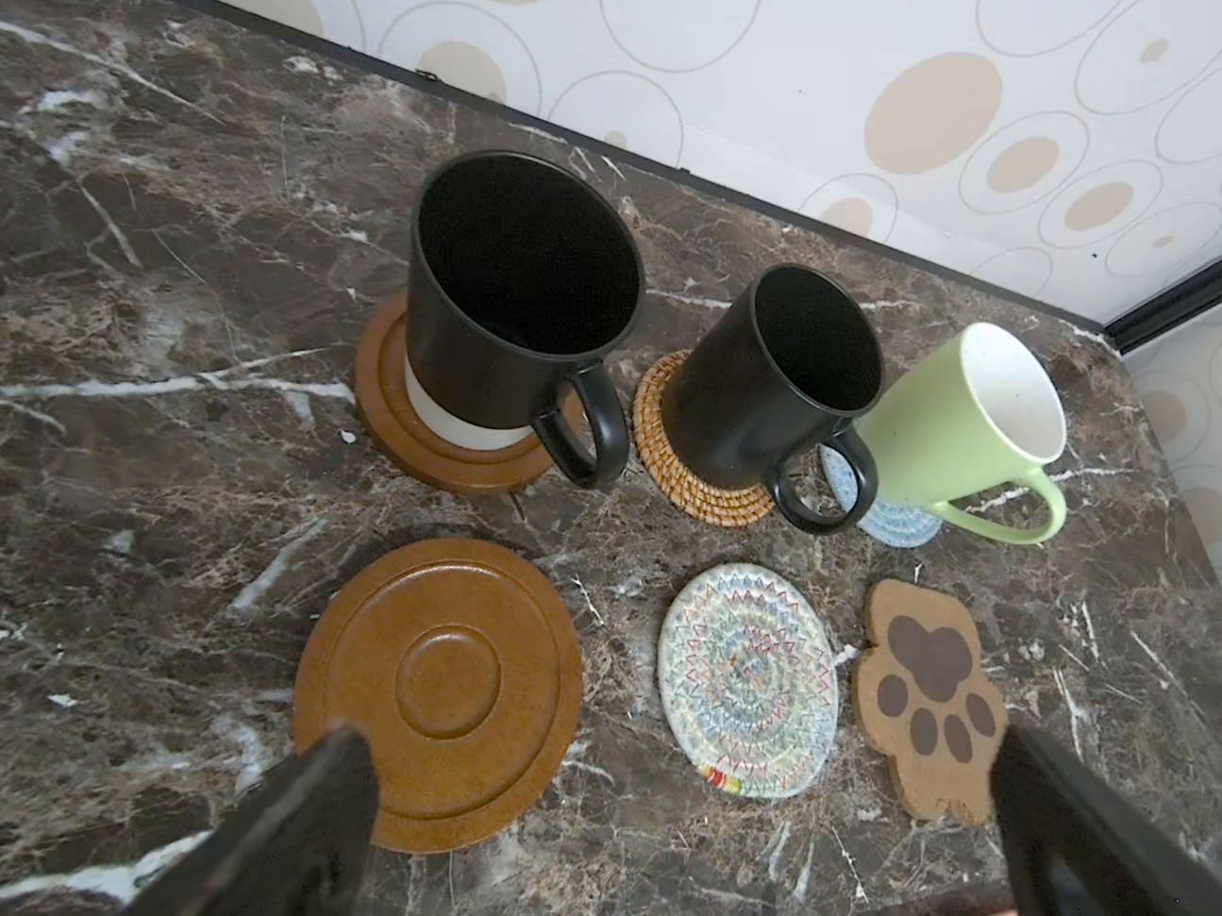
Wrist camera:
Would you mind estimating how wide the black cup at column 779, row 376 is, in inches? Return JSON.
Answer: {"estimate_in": 4.0}
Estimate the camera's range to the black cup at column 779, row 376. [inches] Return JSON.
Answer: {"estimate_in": 11.1}
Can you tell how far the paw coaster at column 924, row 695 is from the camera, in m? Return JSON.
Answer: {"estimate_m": 0.368}
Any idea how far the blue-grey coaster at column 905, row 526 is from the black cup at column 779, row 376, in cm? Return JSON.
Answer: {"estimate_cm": 19.3}
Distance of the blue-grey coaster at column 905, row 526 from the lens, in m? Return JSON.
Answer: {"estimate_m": 0.420}
